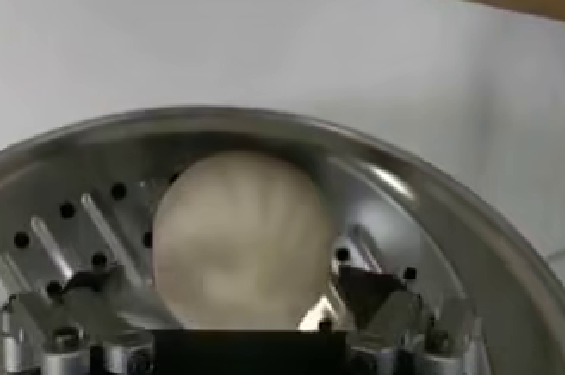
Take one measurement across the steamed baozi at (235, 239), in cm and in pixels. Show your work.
True size ~ 7.2 cm
Endpoints: (152, 239), (335, 239)
Apparent size = 335 - 152 = 183 px
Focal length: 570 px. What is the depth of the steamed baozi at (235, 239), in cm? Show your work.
Depth = focal length * true size / apparent size = 570 * 7.2 / 183 = 22.4 cm
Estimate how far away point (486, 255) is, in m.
0.208
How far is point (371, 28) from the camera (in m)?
0.404
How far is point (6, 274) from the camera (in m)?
0.240
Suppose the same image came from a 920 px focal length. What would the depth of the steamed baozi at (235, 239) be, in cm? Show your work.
Depth = focal length * true size / apparent size = 920 * 7.2 / 183 = 36.2 cm
